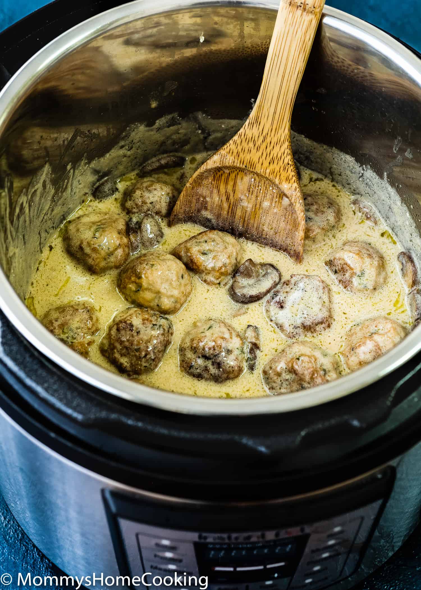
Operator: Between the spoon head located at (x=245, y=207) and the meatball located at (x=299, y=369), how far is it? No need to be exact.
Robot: 118 millimetres
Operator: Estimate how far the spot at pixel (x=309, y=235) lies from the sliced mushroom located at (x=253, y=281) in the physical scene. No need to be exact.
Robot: 49 millimetres
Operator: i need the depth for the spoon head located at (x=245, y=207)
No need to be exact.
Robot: 525 millimetres
